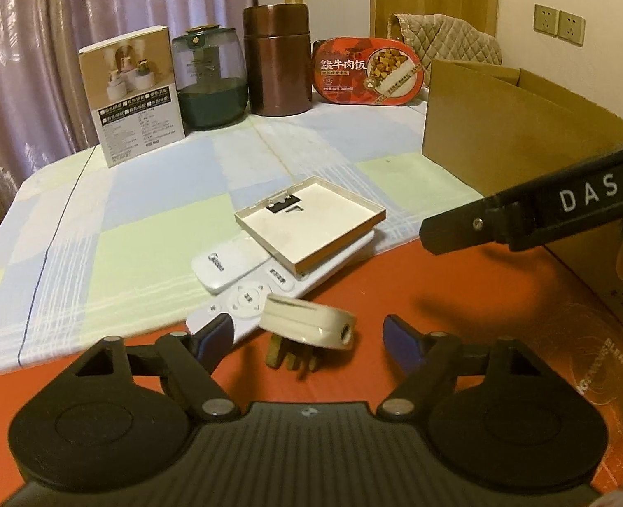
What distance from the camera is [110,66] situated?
285 millimetres

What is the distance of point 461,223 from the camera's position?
0.126 m

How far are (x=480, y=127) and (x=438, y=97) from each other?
67mm

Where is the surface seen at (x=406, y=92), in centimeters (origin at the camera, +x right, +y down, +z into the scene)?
(17.5, -29.4, 49.4)

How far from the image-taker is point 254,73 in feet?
1.413

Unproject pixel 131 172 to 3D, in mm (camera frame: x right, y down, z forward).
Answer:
(-243, -107, 353)

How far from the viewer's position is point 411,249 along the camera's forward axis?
0.241 m

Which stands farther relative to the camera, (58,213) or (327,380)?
(58,213)

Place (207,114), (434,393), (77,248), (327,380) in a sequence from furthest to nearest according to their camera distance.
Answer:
1. (207,114)
2. (77,248)
3. (327,380)
4. (434,393)

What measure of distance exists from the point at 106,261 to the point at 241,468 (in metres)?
0.261

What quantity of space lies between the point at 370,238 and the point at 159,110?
35.8 cm

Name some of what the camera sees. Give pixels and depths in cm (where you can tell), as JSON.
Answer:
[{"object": "shallow square white tray", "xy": [311, 223], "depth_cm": 23.2}, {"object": "cream three-pin plug", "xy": [306, 321], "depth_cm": 14.7}, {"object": "red food pack", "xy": [367, 78], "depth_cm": 48.3}, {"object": "long white remote", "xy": [275, 289]}, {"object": "white carton", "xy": [131, 92], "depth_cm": 32.8}, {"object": "small white remote", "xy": [226, 262], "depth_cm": 21.5}]

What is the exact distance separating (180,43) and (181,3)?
905 mm

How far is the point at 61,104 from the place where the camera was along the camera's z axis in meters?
0.837

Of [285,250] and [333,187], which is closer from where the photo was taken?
[285,250]

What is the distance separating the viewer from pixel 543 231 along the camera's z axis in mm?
87

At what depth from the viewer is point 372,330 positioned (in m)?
0.189

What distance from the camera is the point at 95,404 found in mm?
51
